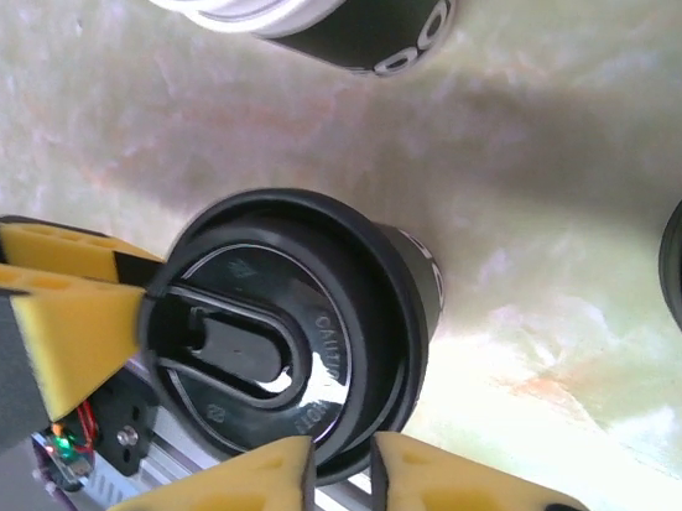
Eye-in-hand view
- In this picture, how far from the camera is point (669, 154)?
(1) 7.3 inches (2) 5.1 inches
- (1) 7.3 inches
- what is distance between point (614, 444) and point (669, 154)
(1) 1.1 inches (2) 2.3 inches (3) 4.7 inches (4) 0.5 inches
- (3) 4.7 inches
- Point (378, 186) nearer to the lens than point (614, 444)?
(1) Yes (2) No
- (2) No
